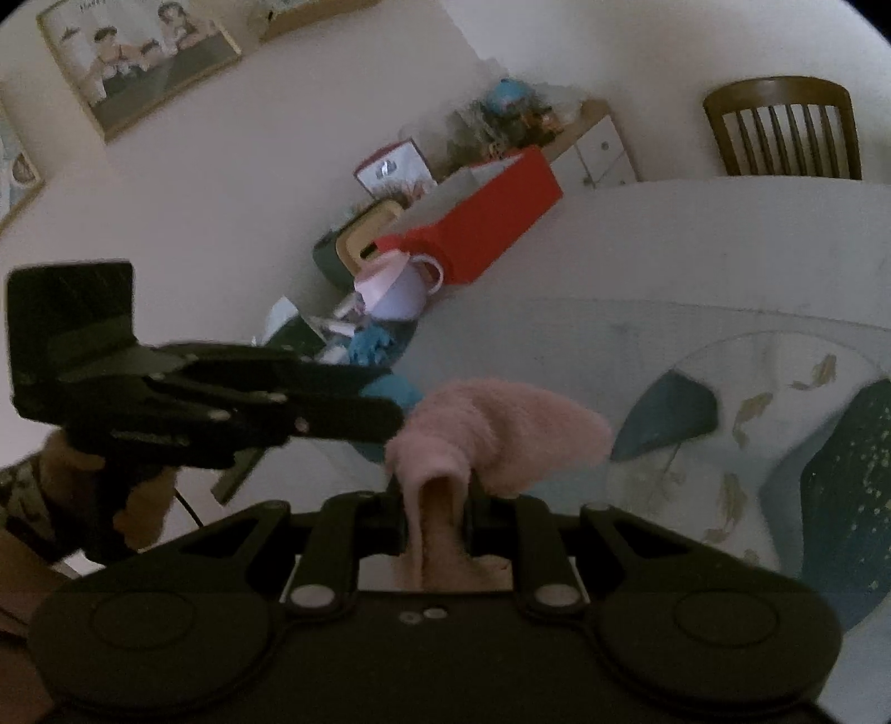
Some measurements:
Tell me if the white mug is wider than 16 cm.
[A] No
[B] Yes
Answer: A
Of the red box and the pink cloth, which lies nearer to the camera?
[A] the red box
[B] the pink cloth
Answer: B
